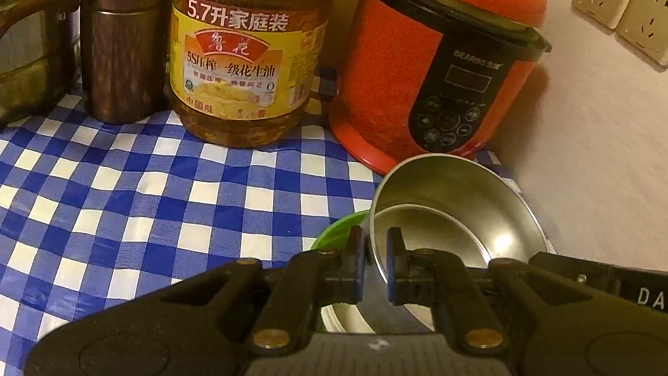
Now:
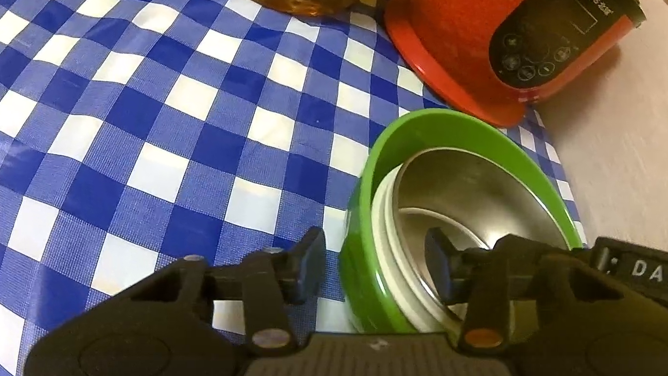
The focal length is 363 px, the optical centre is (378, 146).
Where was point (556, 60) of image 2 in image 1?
[469, 120]
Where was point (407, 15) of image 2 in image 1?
[344, 116]
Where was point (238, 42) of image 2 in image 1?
[217, 185]
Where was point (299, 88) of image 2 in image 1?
[270, 209]
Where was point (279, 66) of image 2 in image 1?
[251, 196]
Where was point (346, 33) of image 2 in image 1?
[298, 150]
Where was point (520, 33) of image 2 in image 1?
[428, 112]
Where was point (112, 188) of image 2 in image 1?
hidden
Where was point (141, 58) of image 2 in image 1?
[152, 219]
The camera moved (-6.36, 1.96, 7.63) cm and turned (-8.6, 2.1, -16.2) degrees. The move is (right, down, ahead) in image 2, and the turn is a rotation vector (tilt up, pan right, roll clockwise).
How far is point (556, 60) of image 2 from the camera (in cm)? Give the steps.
In image 1: (469, 120)
Lens distortion: too large to triangulate
Depth ≈ 28.2 cm
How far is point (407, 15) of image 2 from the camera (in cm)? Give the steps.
In image 1: (344, 116)
Lens distortion: small
Corrected for the turn = (344, 116) rotated by (8.6, -2.1, 16.2) degrees = (347, 50)
Parallax in x = 347 − 407 = -60 px
Pixels from centre = 347 − 378 = -31 px
Depth = (focal length × move right − pixels from centre × move ahead) ÷ parallax = (363 × (-6.36) − (-31) × 7.63) ÷ (-60) = (-2308.68 − (-236.53)) ÷ (-60) = -2072.15 ÷ (-60) = 34.5 cm
